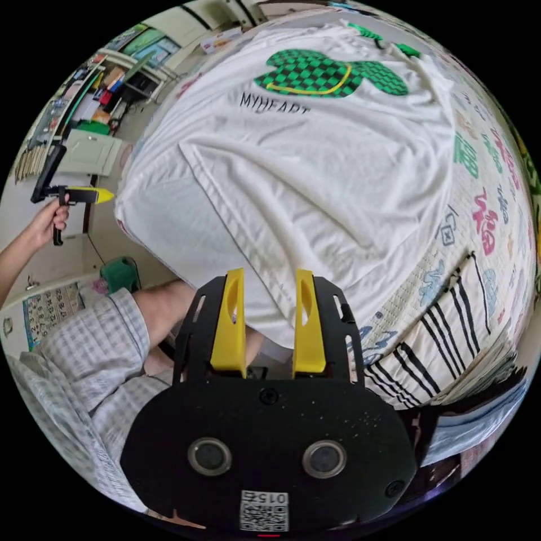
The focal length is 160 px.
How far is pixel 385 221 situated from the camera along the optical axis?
0.724 feet

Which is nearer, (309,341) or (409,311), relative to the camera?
(309,341)

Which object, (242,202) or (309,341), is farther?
(242,202)

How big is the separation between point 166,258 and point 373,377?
22.56 inches

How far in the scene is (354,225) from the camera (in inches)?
9.10

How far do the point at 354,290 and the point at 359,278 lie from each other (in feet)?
0.075

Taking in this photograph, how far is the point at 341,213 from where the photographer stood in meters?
0.231

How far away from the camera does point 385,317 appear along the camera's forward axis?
265 millimetres

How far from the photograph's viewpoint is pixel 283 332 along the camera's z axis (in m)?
0.332

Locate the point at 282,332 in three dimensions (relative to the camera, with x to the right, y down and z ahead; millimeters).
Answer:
(24, 126, 333)

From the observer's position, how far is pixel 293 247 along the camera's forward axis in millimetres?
258

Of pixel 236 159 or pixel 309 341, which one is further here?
pixel 236 159

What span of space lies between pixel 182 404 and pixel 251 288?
265mm

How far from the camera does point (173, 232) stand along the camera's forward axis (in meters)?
0.302

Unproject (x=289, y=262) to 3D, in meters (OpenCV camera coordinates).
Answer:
(0.030, -0.021, 0.268)

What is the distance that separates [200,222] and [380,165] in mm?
351

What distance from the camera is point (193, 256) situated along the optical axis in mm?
306

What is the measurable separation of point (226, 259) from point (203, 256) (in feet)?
0.176

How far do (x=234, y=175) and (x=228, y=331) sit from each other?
27.6cm

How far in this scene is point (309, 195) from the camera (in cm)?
23.4

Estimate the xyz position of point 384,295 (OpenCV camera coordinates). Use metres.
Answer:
(0.213, 0.038, 0.253)
